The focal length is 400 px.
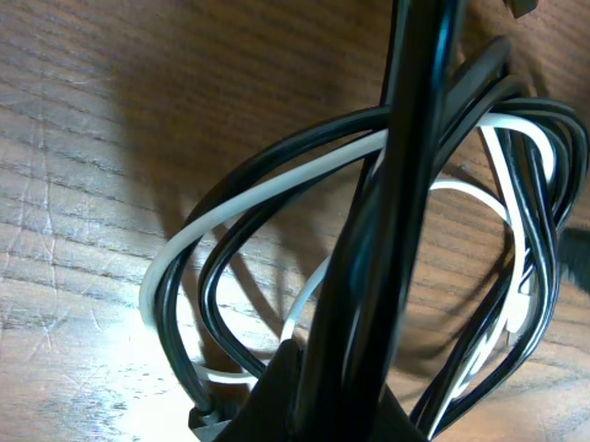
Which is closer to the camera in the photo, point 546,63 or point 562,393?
point 546,63

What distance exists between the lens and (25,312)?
116 millimetres

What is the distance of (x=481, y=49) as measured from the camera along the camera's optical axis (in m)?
0.11

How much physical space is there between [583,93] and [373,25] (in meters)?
0.08

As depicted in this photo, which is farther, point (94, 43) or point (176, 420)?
point (176, 420)

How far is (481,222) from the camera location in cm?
14.0

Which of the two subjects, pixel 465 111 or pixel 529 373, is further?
pixel 529 373

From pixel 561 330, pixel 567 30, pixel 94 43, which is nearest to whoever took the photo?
pixel 94 43

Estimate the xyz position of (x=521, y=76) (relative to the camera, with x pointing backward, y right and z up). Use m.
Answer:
(-0.123, 0.073, 0.047)

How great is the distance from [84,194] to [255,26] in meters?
0.06

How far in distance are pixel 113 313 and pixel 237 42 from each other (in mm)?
85

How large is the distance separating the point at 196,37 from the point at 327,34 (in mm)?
35

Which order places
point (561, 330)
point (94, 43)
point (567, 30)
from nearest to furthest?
1. point (94, 43)
2. point (567, 30)
3. point (561, 330)

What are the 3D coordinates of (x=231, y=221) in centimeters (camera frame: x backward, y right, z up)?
(-12.0, -1.8, 0.0)

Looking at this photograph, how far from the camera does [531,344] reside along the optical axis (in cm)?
15.0

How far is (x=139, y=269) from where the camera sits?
119 mm

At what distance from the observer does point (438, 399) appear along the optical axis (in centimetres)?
15.3

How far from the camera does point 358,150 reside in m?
0.11

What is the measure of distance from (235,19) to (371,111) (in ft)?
0.14

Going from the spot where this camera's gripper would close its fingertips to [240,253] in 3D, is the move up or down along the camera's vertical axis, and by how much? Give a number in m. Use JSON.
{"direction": "up", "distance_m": 0.024}

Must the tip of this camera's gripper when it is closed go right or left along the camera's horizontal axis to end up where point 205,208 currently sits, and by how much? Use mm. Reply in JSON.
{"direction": "left", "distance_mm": 30}

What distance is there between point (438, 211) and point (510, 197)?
0.94 inches

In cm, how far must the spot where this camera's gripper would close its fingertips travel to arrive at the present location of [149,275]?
5.2

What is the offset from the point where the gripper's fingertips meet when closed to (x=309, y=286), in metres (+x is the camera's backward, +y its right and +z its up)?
(-0.036, -0.001, 0.012)

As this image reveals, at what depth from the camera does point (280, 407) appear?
64mm

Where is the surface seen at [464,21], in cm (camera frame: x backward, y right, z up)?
(-11.6, 5.1, 6.0)

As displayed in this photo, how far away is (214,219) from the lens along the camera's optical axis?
108mm
